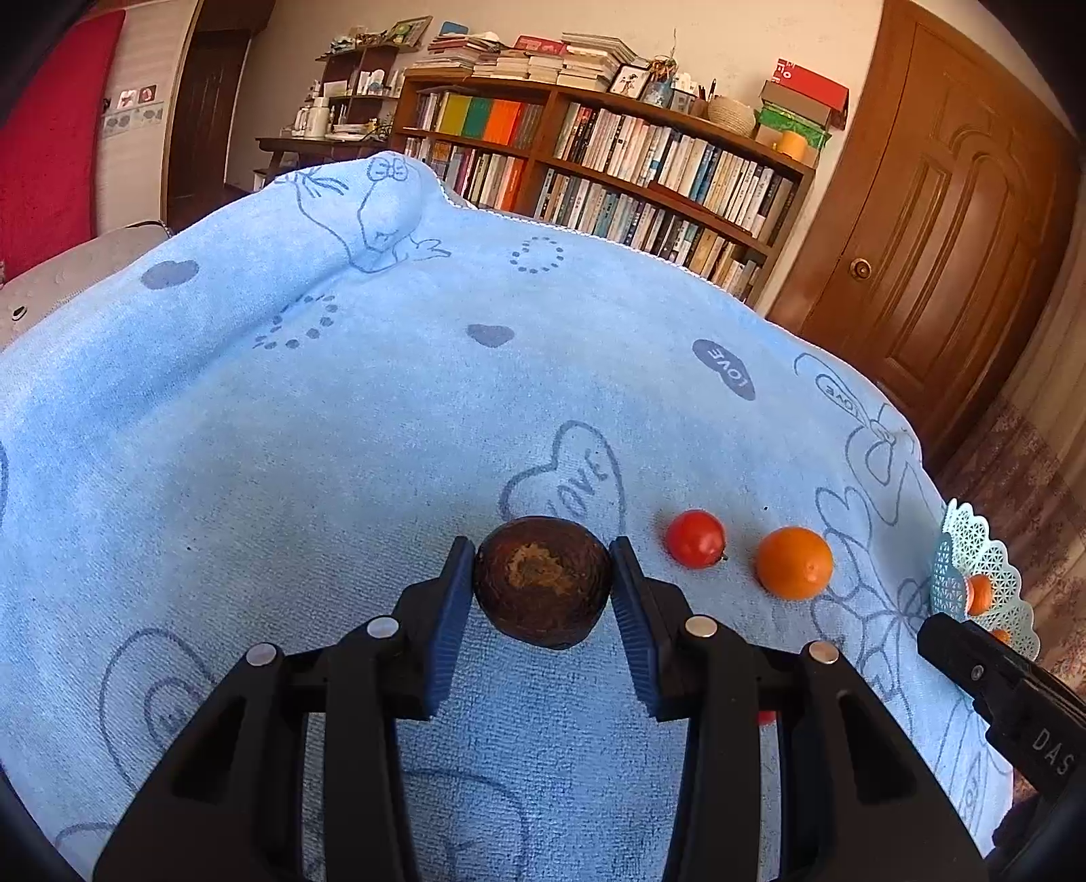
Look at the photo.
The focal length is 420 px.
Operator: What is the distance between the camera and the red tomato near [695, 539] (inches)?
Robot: The distance between the lens and the red tomato near [695, 539] is 6.6 inches.
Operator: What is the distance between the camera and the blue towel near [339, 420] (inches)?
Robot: The distance between the lens and the blue towel near [339, 420] is 6.9 inches.
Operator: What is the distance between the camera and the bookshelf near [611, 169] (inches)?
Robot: The distance between the lens and the bookshelf near [611, 169] is 42.2 inches.
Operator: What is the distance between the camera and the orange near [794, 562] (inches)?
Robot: The distance between the lens and the orange near [794, 562] is 6.4 inches.
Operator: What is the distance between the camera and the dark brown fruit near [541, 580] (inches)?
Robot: The distance between the lens and the dark brown fruit near [541, 580] is 4.2 inches.
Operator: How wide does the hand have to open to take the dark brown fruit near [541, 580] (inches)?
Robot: The physical width of the dark brown fruit near [541, 580] comes out to 1.5 inches.
